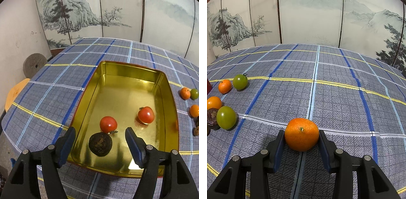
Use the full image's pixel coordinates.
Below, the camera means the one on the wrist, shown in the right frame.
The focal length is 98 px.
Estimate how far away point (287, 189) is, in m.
0.08
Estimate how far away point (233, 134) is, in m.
0.12
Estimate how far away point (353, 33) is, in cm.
50.1
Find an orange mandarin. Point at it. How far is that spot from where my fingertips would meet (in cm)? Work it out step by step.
Where the fingertips would meet: pixel (301, 134), depth ≈ 12.9 cm
Orange mandarin: pixel (301, 137), depth ≈ 9.7 cm
Ahead = object depth − fingertip depth = 9.7 − 12.9 = -3.2 cm
Right of the fingertips ≈ 0.0 cm
Down from the fingertips ≈ -0.7 cm
Distance = √(ahead² + right² + down²) = √((-3.2)² + 0.0² + (-0.7)²) = 3.3 cm
